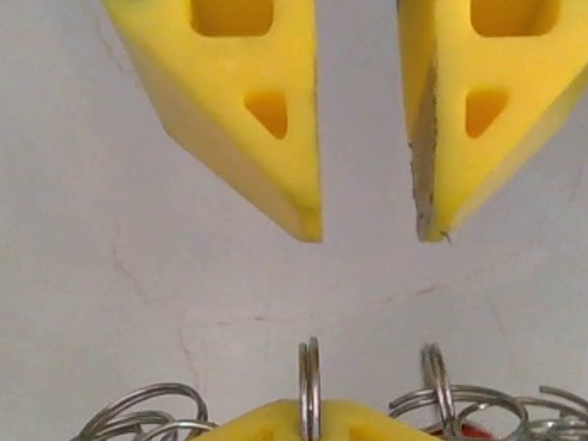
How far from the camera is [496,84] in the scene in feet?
0.262

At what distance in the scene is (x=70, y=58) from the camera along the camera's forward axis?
0.415 m

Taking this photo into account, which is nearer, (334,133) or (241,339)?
(241,339)

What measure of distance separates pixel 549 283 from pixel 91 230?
219 mm

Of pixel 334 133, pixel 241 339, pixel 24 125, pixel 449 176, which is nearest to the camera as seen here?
pixel 449 176

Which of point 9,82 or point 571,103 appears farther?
point 9,82

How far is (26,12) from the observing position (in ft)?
1.472

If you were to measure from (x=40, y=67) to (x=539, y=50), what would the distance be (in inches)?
15.35

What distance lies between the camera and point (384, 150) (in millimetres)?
348

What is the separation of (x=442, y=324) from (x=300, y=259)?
0.071 metres

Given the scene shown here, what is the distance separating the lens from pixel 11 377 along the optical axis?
0.292 metres

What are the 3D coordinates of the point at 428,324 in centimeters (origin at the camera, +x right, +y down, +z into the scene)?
(5.8, 4.4, 28.9)

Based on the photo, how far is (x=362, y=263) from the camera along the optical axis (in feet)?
1.016

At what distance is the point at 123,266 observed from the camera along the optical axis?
32.0 centimetres

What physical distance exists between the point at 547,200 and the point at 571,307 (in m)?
0.058

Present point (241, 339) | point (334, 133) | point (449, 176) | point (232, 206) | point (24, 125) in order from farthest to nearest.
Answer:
point (24, 125), point (334, 133), point (232, 206), point (241, 339), point (449, 176)

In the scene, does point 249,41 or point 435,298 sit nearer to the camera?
point 249,41

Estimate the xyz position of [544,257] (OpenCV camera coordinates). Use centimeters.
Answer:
(11.4, 1.7, 30.3)

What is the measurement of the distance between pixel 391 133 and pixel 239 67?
0.282 m

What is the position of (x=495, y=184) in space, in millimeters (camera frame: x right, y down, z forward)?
(25, -5, 84)

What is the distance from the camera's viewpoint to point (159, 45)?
0.081m

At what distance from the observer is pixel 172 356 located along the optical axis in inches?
11.47

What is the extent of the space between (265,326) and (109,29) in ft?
0.788
